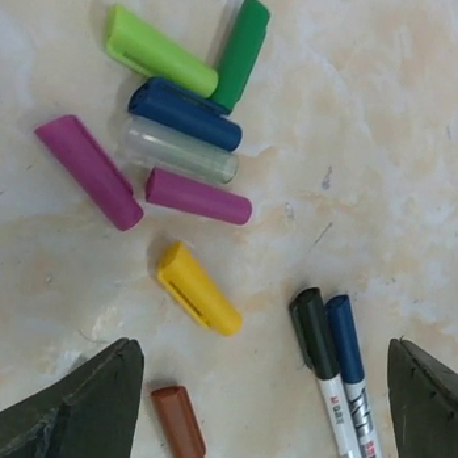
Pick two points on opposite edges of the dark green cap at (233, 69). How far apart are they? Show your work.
True size ≈ 4.2 cm
Edge pixels: (219, 106), (260, 2)
Size in pixels = √((260 − 219)² + (106 − 2)²) = 112 px
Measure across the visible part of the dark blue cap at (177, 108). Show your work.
True size ≈ 4.1 cm
Edge pixels: (136, 92), (242, 133)
Size in pixels = √((242 − 136)² + (133 − 92)²) = 114 px
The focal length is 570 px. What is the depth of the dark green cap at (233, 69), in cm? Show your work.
Depth = focal length × true size ÷ size in pixels = 570 × 4.2 ÷ 112 = 21.4 cm
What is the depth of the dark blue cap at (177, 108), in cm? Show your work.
Depth = focal length × true size ÷ size in pixels = 570 × 4.1 ÷ 114 = 20.5 cm
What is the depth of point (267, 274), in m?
0.236
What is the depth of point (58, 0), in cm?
17.4
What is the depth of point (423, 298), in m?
0.301
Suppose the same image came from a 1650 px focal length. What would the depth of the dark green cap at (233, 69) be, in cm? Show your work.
Depth = focal length × true size ÷ size in pixels = 1650 × 4.2 ÷ 112 = 61.9 cm
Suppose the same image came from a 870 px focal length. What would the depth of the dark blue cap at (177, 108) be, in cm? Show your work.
Depth = focal length × true size ÷ size in pixels = 870 × 4.1 ÷ 114 = 31.3 cm
